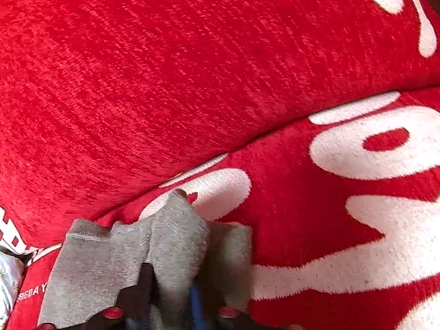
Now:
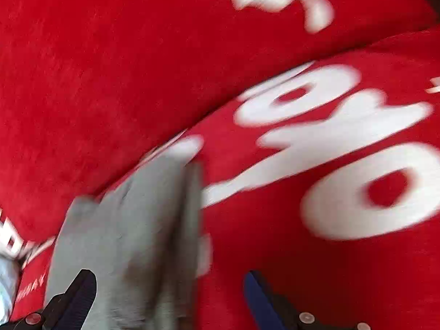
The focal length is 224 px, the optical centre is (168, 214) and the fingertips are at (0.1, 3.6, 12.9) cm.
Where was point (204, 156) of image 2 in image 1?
[252, 214]
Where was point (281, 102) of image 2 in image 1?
[369, 150]
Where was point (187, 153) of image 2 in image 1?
[227, 196]
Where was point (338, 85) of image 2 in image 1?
out of view
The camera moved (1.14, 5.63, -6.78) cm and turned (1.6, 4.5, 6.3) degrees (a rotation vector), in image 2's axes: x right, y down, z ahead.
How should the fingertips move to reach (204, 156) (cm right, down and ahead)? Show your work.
In image 1: (252, 214)
Lens distortion: small
With the camera's turn undone = (252, 214) rotated by (-1.6, -4.5, -6.3) degrees = (232, 212)
Disparity in y = 212 - 156 = 56 px
Pixels from centre = 212 - 214 = -2 px
Depth = (focal length · move down - pixels from centre · move ahead) / disparity = (224 · 5.63 - (-2) · (-6.78)) / 56 = (1261.12 - 13.56) / 56 = 1247.56 / 56 = 22.3 cm
Right of the camera = (x - centre x) · depth / focal length = (204 - 168) · 22.3 / 224 = 3.6 cm
Down from the camera = (y - centre y) · depth / focal length = (156 - 214) · 22.3 / 224 = -5.8 cm
Offset = (right, down, depth) - fingertips = (3.6, -5.8, 22.3) - (0.1, 3.6, 12.9) = (3.5, -9.4, 9.4) cm
Is that point where the fingertips would close? no
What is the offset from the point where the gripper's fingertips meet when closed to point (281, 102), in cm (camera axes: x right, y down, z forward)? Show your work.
In image 1: (369, 150)
Lens distortion: too large to triangulate
Depth by eye ≈ 18.3 cm
Right of the camera ≈ 11.3 cm
Down from the camera ≈ -11.2 cm
Offset = (right, down, depth) - fingertips = (11.3, -11.2, 18.3) - (0.1, 3.6, 12.9) = (11.2, -14.8, 5.4) cm
Is that point where the fingertips would close? no
